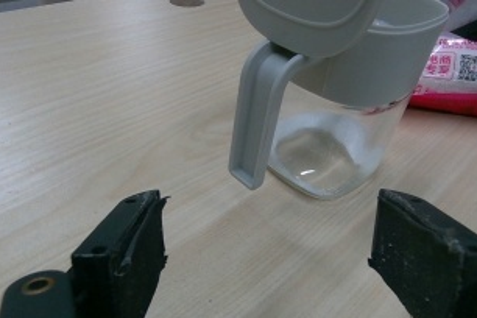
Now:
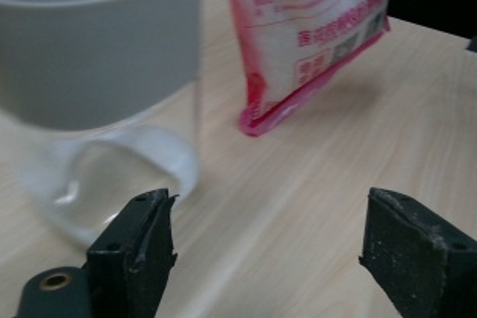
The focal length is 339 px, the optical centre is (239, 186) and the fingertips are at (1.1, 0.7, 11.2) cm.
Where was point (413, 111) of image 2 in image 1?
out of view
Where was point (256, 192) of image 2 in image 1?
[420, 178]
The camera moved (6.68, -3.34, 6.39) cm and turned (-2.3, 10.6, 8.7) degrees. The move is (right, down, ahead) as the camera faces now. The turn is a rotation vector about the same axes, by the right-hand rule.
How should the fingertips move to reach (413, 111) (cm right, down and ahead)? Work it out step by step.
In image 1: out of view, so can't triangulate
Depth ≈ 26.0 cm
Right of the camera ≈ 13.5 cm
Down from the camera ≈ -5.8 cm
Offset = (right, down, depth) - fingertips = (13.5, -5.8, 26.0) - (1.1, 0.7, 11.2) = (12.4, -6.5, 14.8) cm
Between the fingers? no
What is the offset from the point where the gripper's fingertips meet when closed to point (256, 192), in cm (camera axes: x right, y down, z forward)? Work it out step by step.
In image 1: (420, 178)
Lens distortion: small
Corrected for the turn = (420, 178) rotated by (2.3, -10.6, -8.7) degrees = (343, 145)
Shift in x = 343 - 256 = 87 px
Pixels from centre = 343 - 239 = 104 px
Depth = (focal length × move right - pixels from centre × move ahead) / shift = (339 × 6.68 - 104 × 6.39) / 87 = (2264.52 - 664.56) / 87 = 1599.96 / 87 = 18.4 cm
Right of the camera = (x - centre x) × depth / focal length = (256 - 239) × 18.4 / 339 = 0.9 cm
Down from the camera = (y - centre y) × depth / focal length = (192 - 186) × 18.4 / 339 = 0.3 cm
Offset = (right, down, depth) - fingertips = (0.9, 0.3, 18.4) - (1.1, 0.7, 11.2) = (-0.2, -0.4, 7.2) cm
Between the fingers? no
